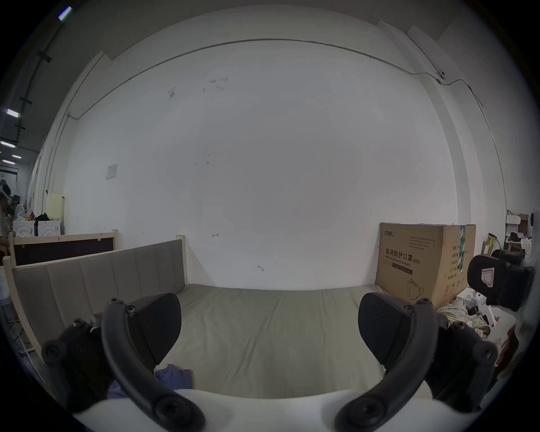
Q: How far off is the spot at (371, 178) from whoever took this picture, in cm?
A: About 104.2 cm
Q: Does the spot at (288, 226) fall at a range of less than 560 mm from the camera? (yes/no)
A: No
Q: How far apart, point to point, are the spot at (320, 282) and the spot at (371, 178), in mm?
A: About 872 mm
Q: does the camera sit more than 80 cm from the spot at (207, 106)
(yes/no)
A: Yes
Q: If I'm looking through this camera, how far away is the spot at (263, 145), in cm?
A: About 108.7 cm
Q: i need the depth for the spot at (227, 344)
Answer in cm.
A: About 49.1 cm
